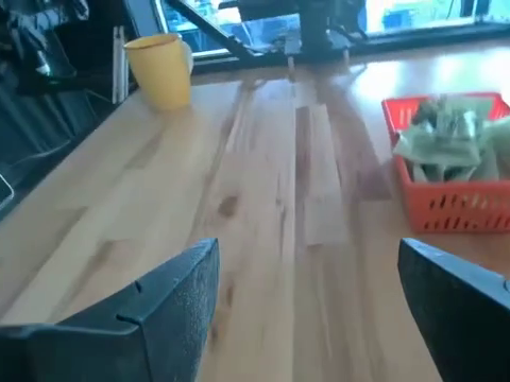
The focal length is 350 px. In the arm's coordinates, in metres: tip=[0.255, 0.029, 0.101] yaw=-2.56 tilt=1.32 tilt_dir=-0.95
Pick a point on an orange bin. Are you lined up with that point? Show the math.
Orange bin: at (505, 206)
Where the gripper would land if it went straight down: below the image
Error right in the image ~ 0.132 m
Error up in the image ~ 0.110 m
Image right, in the arm's axes = (cos(yaw), sin(yaw)) = (cos(-2.56), sin(-2.56)) = (-0.836, -0.549)
Image up, in the arm's axes = (-sin(yaw), cos(yaw)) = (0.549, -0.836)
Move = error right * image right + error up * image up = 0.132 * (-0.836, -0.549) + 0.110 * (0.549, -0.836) = (-0.050, -0.164) m
New position = tip + move = (0.255, 0.029) + (-0.050, -0.164) = (0.205, -0.135) m
Distance to move = sqrt((-0.050)**2 + (-0.164)**2) = 0.171 m
Lined up (within 0.02 m)? 0.171 >= 0.02, so no
